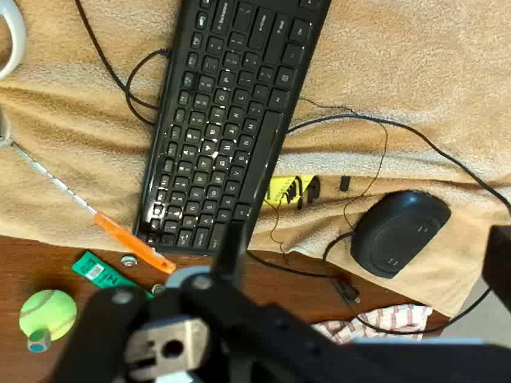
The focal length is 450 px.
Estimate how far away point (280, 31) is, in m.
0.436
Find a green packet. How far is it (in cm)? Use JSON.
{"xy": [89, 268], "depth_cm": 56.8}
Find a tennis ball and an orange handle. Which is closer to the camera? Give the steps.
Tennis ball: at (49, 310), depth: about 54.5 cm
Orange handle: at (122, 235), depth: about 47.9 cm
Depths: 47.9 < 54.5
Closer to the camera: orange handle
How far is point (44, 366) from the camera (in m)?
0.663
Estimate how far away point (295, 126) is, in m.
0.515
